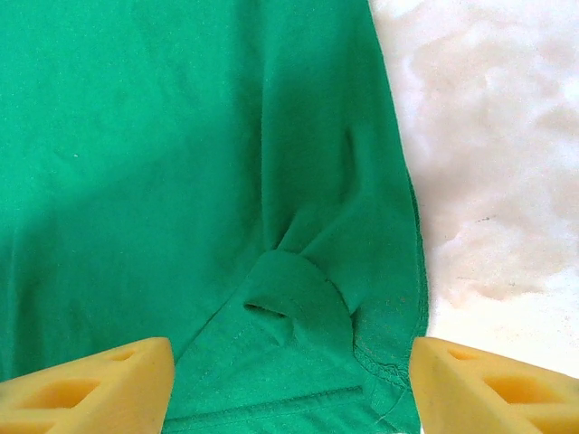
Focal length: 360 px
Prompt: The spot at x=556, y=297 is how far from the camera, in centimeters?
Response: 12

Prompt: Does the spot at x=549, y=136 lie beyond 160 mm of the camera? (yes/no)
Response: no

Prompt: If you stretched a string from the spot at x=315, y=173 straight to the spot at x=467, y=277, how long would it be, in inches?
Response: 3

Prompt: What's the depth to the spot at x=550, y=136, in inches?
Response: 5

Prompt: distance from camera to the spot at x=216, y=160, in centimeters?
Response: 17

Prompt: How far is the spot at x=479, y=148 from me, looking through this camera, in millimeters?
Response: 133

